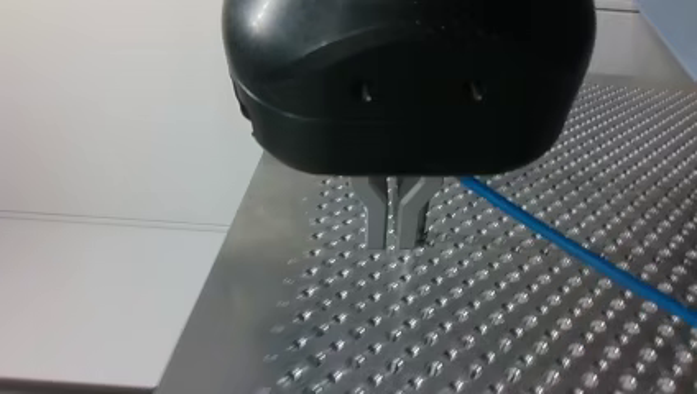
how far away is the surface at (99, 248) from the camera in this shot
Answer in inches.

55.0

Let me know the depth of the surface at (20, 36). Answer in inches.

47.6

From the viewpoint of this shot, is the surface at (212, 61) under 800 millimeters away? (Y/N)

N

